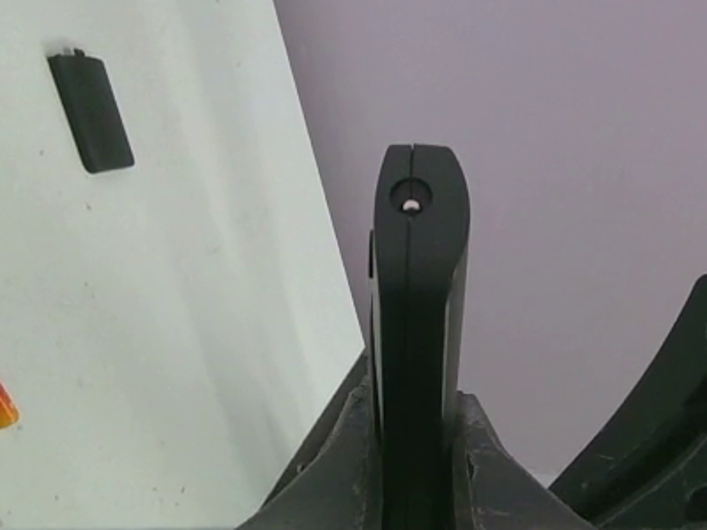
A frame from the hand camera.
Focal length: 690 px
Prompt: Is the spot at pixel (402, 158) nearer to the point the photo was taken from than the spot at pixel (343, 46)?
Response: Yes

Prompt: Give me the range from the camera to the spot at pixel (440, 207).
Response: The depth is 96 mm.

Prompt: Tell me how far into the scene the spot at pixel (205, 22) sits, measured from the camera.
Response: It's about 528 mm away.

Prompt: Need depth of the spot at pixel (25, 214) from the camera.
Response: The camera is 308 mm from the spot at pixel (25, 214).

